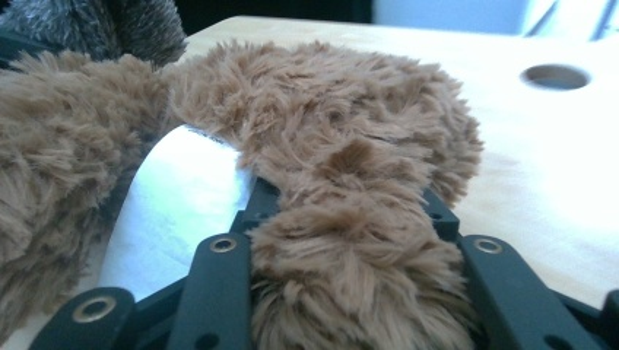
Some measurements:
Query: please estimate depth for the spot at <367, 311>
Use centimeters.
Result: The distance between the lens and the spot at <367, 311> is 6.4cm.
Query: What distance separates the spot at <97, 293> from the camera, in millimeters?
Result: The spot at <97, 293> is at a depth of 58mm.
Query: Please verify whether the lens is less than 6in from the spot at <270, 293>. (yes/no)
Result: yes
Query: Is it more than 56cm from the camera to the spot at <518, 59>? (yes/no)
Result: no
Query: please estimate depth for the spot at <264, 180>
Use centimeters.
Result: The spot at <264, 180> sits 8.8cm from the camera.
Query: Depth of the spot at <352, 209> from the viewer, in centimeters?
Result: The depth of the spot at <352, 209> is 7.5cm.
